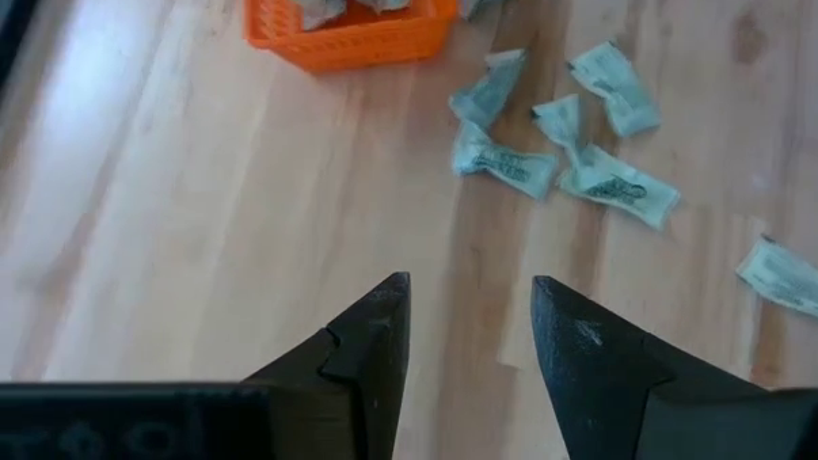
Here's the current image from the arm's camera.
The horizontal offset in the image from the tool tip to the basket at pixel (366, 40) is 49 mm to the left.
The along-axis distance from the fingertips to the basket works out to 159 mm.
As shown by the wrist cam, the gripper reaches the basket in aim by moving up.
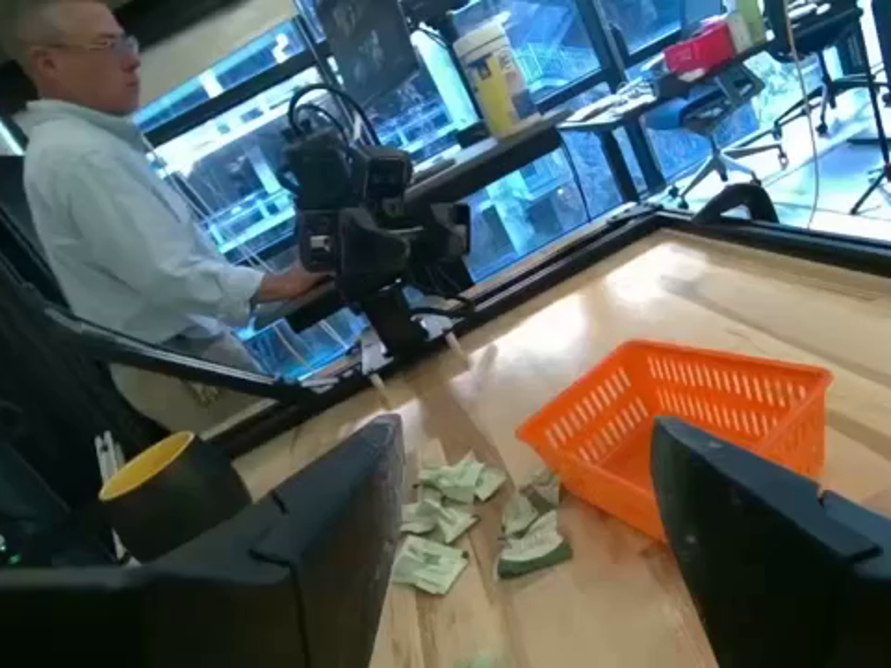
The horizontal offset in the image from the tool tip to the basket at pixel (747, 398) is 147 mm to the right.
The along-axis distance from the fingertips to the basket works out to 219 mm.
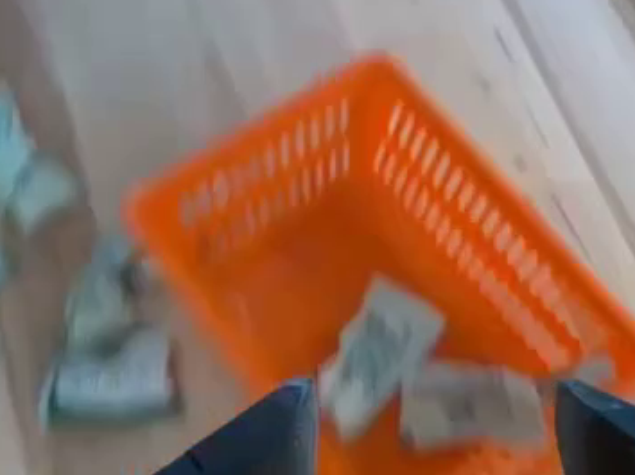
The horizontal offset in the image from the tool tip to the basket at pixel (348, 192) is 27 mm to the left.
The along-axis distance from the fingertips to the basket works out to 161 mm.
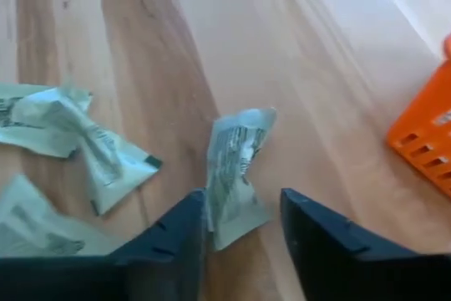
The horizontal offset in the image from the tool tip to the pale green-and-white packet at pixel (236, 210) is 4 mm to the left.
